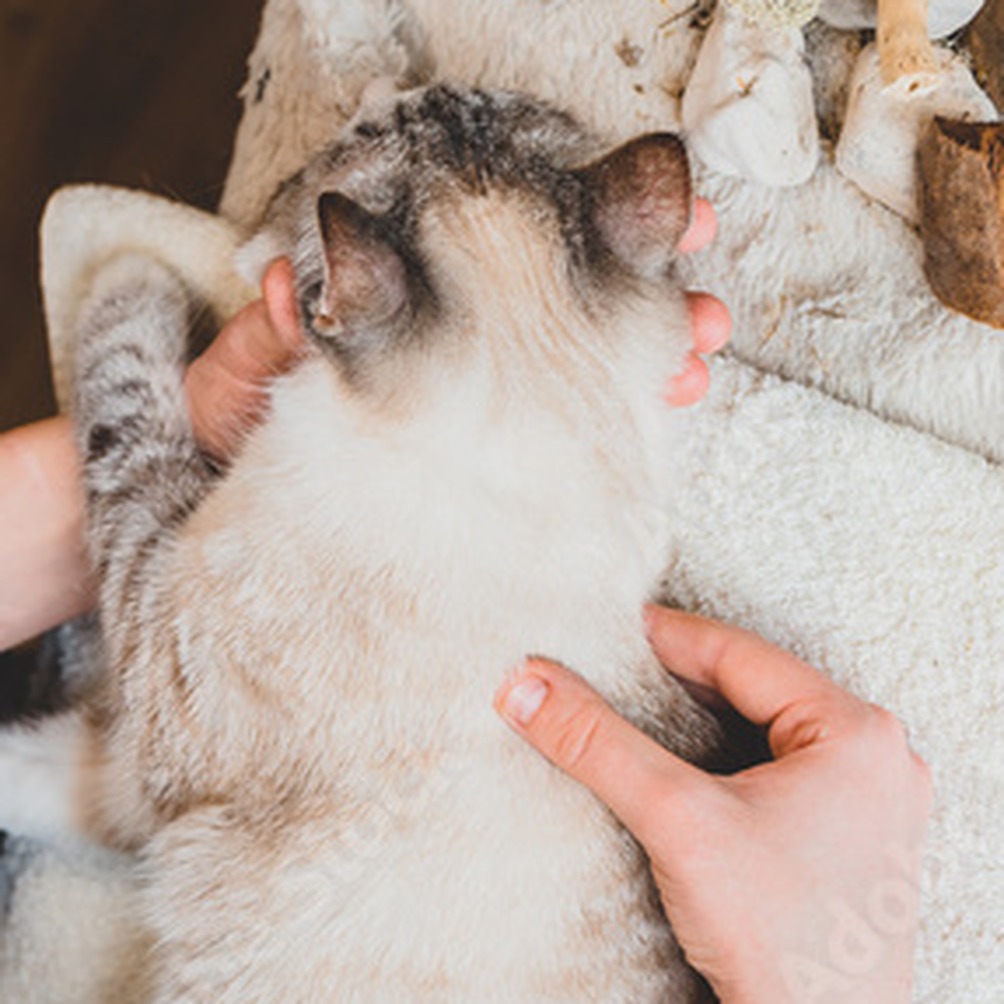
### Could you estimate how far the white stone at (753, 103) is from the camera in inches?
20.1 in

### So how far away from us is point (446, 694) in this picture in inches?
18.5 in

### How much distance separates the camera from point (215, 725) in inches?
19.3 in

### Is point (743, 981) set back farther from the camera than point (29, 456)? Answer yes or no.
No

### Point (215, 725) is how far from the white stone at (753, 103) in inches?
8.4 in

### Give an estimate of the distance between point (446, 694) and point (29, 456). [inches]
6.2 in

